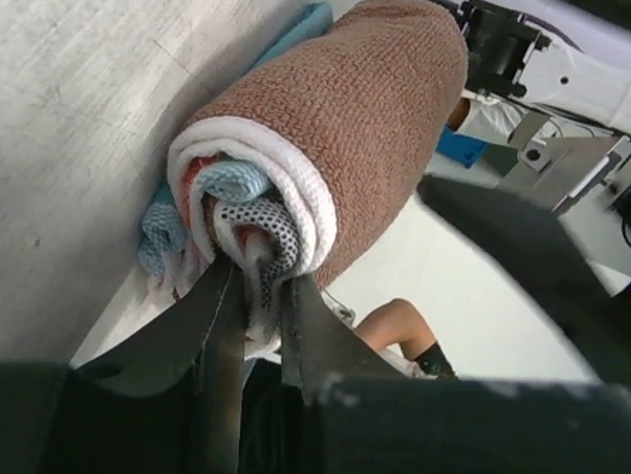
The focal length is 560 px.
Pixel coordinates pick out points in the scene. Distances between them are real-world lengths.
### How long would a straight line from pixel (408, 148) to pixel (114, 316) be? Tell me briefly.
That's roughly 9.3 centimetres.

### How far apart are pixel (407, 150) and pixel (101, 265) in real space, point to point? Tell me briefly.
That's roughly 9.1 centimetres.

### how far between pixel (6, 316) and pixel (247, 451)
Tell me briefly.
Around 113.3 centimetres.

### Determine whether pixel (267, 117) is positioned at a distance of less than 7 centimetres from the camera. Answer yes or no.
no

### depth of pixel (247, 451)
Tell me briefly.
It's about 113.8 centimetres away.

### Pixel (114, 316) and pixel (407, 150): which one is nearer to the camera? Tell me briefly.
Pretty sure it's pixel (114, 316).

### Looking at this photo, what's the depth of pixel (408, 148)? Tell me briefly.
Its depth is about 16.3 centimetres.

